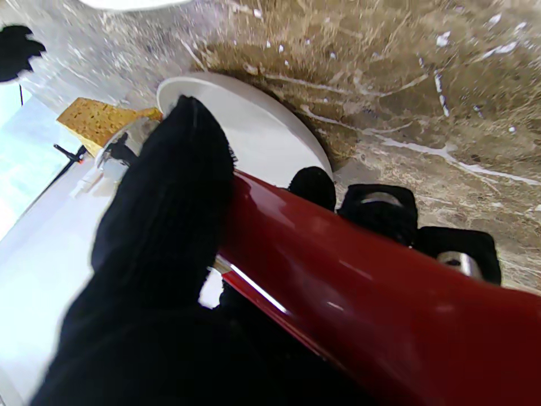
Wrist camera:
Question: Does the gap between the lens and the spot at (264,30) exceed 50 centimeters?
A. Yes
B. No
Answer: B

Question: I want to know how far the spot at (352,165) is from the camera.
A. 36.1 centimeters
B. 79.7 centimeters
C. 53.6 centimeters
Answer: A

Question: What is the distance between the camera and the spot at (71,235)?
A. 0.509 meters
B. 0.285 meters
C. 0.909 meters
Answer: C

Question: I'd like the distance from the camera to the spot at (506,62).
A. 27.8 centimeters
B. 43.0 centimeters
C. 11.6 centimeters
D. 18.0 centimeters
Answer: D

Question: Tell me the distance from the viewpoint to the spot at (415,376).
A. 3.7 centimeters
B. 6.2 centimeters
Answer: B

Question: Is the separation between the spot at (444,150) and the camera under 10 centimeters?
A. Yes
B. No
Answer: B

